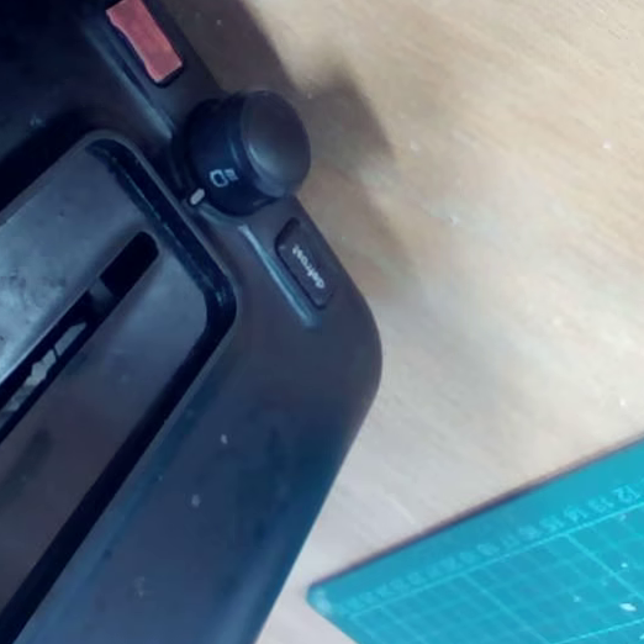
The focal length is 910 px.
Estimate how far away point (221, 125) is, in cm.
24.8
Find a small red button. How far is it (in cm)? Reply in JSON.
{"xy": [130, 17], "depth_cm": 24.7}
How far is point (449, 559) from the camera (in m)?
0.425
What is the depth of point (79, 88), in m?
0.231
